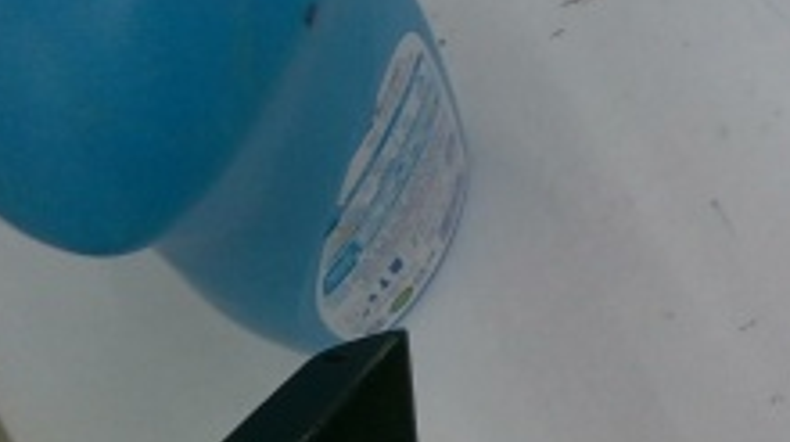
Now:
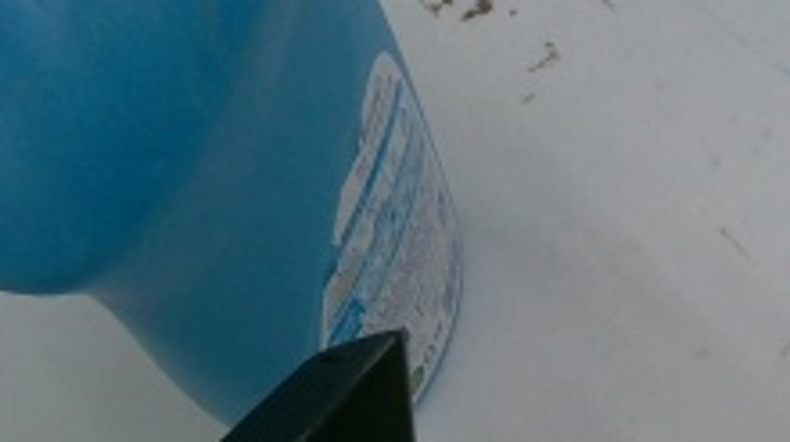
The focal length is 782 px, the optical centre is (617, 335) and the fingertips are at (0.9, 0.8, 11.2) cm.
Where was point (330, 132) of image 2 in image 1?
[344, 120]
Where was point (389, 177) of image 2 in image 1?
[399, 139]
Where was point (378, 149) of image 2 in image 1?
[391, 118]
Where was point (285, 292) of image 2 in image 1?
[290, 249]
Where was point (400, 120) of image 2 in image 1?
[417, 87]
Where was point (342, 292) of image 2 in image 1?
[341, 240]
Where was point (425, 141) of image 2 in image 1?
[441, 95]
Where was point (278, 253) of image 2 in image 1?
[286, 220]
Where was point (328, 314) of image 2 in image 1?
[327, 258]
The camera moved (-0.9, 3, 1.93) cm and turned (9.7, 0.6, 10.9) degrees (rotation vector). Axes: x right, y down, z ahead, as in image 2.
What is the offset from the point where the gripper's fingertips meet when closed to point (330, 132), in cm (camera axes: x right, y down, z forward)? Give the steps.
Match in image 1: (344, 120)
Lens distortion: small
Without the rotation = (344, 120) rotated by (-9.7, -0.6, -10.9) degrees = (319, 310)
Disparity in y = 310 - 132 = 178 px
Pixels from centre = 310 - 335 = -25 px
Depth = (focal length * move down - pixels from centre * move ahead) / disparity = (782 * 3 - (-25) * 1.93) / 178 = (2346 - (-48.25)) / 178 = 2394.25 / 178 = 13.5 cm
Right of the camera = (x - centre x) * depth / focal length = (330 - 617) * 13.5 / 782 = -5.0 cm
Down from the camera = (y - centre y) * depth / focal length = (132 - 335) * 13.5 / 782 = -3.5 cm
Offset = (right, down, depth) - fingertips = (-5.0, -3.5, 13.5) - (0.9, 0.8, 11.2) = (-5.9, -4.3, 2.3) cm
Would closing now pinch that exact spot? no
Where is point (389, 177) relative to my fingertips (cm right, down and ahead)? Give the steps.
Match in image 1: (399, 139)
Lens distortion: small
Without the rotation = (399, 139) rotated by (-9.7, -0.6, -10.9) degrees = (375, 318)
Disparity in y = 318 - 177 = 141 px
Pixels from centre = 318 - 335 = -17 px
Depth = (focal length * move down - pixels from centre * move ahead) / disparity = (782 * 3 - (-17) * 1.93) / 141 = (2346 - (-32.81)) / 141 = 2378.81 / 141 = 16.9 cm
Right of the camera = (x - centre x) * depth / focal length = (389 - 617) * 16.9 / 782 = -4.9 cm
Down from the camera = (y - centre y) * depth / focal length = (177 - 335) * 16.9 / 782 = -3.4 cm
Offset = (right, down, depth) - fingertips = (-4.9, -3.4, 16.9) - (0.9, 0.8, 11.2) = (-5.8, -4.2, 5.7) cm
Would closing now pinch that exact spot? no
